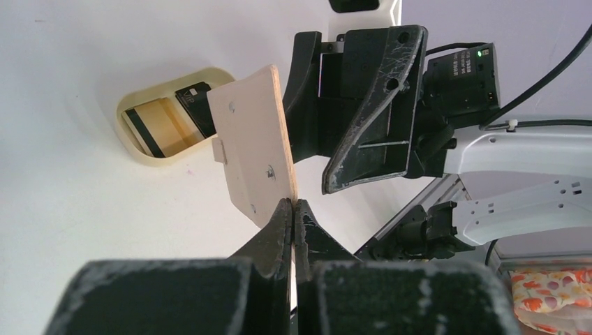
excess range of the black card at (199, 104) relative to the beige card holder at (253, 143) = 30.7 centimeters
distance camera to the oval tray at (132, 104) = 41.9 centimeters
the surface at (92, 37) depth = 42.8 centimeters
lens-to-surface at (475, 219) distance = 46.2 centimeters
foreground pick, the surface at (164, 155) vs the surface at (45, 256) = the surface at (45, 256)
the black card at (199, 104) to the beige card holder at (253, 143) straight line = 34.5 centimeters
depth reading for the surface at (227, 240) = 44.0 centimeters
